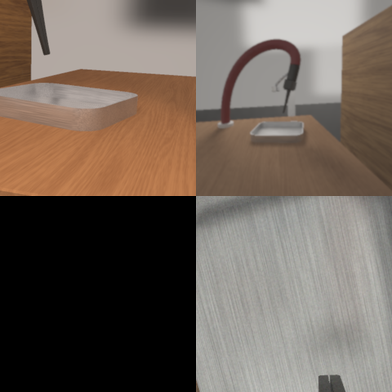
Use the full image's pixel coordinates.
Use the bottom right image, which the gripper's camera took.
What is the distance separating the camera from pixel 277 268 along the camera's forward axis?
8.63 inches

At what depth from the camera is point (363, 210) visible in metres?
0.208

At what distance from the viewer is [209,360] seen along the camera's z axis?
21.6 centimetres

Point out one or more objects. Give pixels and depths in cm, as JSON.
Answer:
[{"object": "tray", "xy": [309, 306], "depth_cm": 21.3}]

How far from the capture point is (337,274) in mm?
209

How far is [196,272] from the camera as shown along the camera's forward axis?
233mm

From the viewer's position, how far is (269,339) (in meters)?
0.218

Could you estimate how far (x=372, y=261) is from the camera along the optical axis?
0.205 meters
